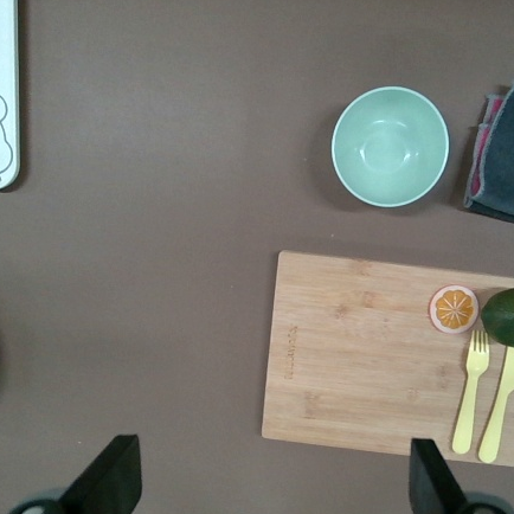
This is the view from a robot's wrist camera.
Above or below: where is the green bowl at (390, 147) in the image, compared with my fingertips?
above

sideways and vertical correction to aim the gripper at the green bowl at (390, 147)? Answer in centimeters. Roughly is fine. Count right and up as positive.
(10, 17)

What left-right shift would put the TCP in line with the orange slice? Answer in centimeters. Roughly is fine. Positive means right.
18

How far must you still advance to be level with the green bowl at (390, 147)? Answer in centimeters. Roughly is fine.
36

